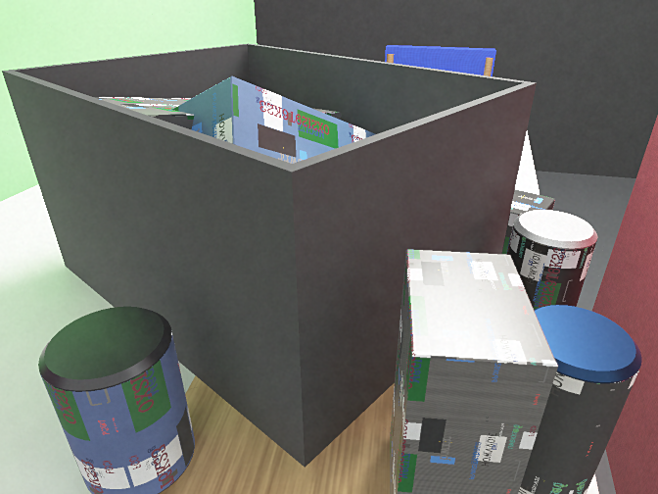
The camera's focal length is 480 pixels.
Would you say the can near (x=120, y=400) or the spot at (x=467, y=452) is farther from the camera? can near (x=120, y=400)
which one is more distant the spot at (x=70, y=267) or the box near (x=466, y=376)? spot at (x=70, y=267)
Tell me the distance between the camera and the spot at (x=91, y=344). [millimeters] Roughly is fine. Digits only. 286
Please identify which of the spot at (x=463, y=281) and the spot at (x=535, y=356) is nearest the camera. spot at (x=535, y=356)
